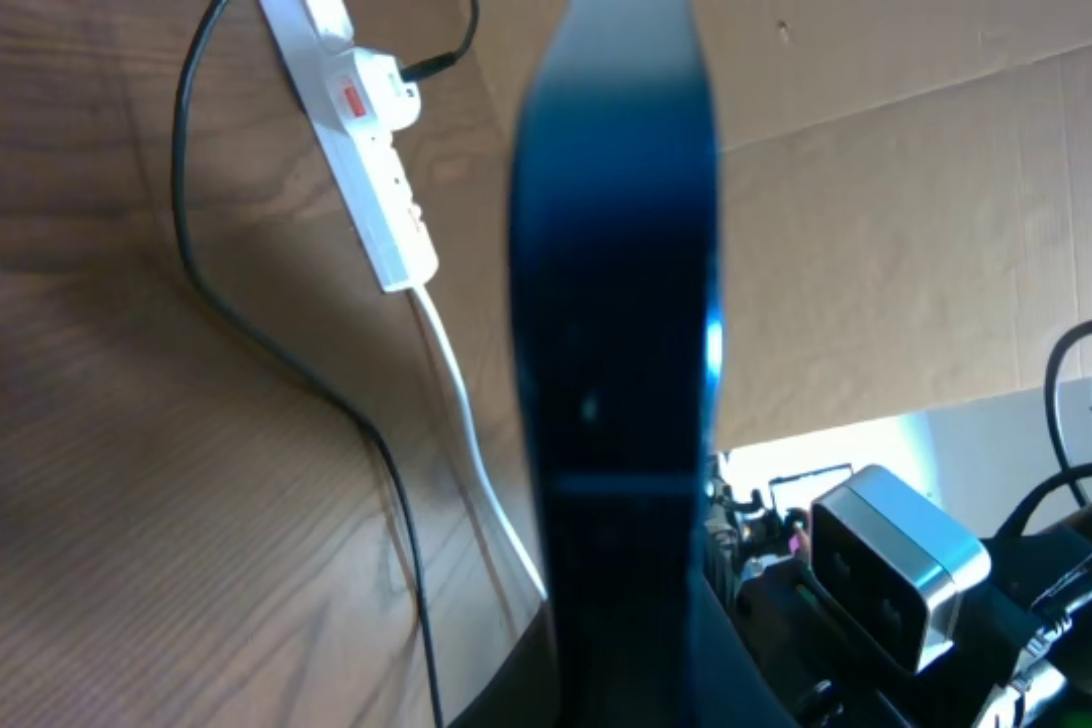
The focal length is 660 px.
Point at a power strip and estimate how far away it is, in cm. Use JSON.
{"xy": [360, 102], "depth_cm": 39.4}
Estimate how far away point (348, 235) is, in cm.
43.4
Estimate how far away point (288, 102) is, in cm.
39.9
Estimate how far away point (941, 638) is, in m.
0.17
